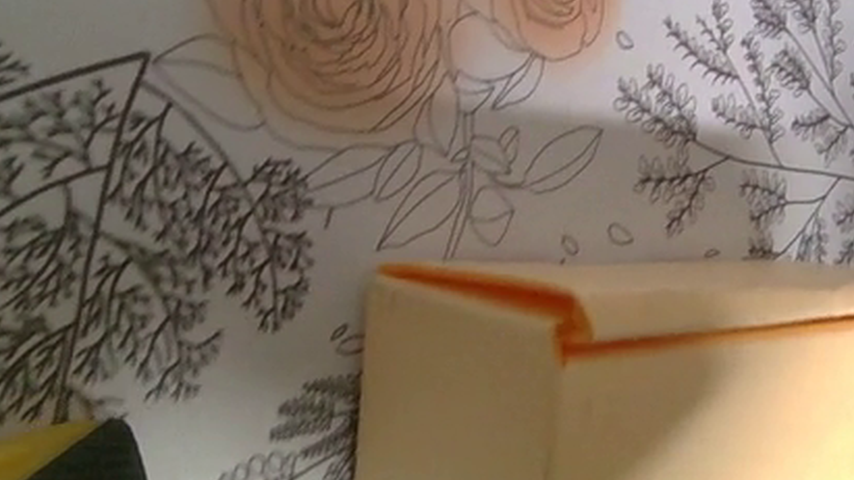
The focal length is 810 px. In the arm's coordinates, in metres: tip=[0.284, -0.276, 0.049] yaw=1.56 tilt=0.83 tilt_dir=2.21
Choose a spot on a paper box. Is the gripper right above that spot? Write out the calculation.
Paper box: at (624, 460)
Where the gripper would land: (519, 455)
Offset right in the image ≈ 0.008 m
Offset up in the image ≈ 0.000 m
Image right, in the arm's axes = (cos(yaw), sin(yaw)) = (cos(1.56), sin(1.56)) = (0.011, 1.000)
Image up, in the arm's axes = (-sin(yaw), cos(yaw)) = (-1.000, 0.011)
Move = offset right × image right + offset up × image up = 0.008 × (0.011, 1.000) + 0.000 × (-1.000, 0.011) = (0.000, 0.008) m
New position = tip + move = (0.284, -0.276) + (0.000, 0.008) = (0.284, -0.268) m
Length of the move = √(0.000² + 0.008²) = 0.008 m
Lined up (within 0.02 m)? 0.008 < 0.02, so yes
